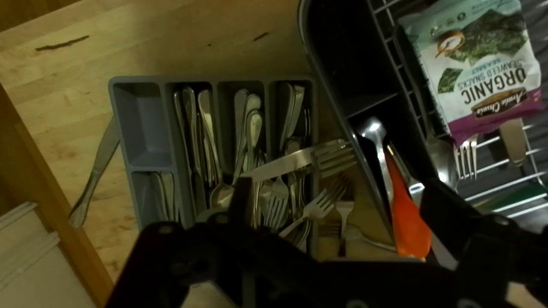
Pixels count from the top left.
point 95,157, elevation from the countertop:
0 cm
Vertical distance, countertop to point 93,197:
0 cm
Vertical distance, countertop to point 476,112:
9 cm
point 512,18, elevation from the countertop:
10 cm
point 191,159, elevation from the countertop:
2 cm
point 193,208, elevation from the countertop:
2 cm
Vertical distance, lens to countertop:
41 cm
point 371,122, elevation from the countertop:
12 cm
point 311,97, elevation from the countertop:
2 cm
